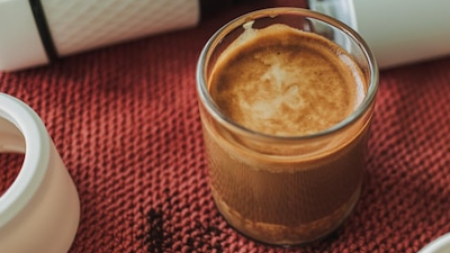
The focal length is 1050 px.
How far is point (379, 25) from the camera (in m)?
0.472
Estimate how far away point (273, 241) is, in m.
0.441
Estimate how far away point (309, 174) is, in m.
0.413
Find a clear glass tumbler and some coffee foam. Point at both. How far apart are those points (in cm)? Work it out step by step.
Clear glass tumbler: at (287, 123), depth: about 41.5 cm
Coffee foam: at (286, 82), depth: about 42.9 cm
Gap in the image plane: about 1.6 cm
Depth gap = 42.9 - 41.5 = 1.4 cm
Distance = sqrt(gap in the image plane^2 + depth gap^2) = sqrt(1.6^2 + 1.4^2) = 2.1 cm
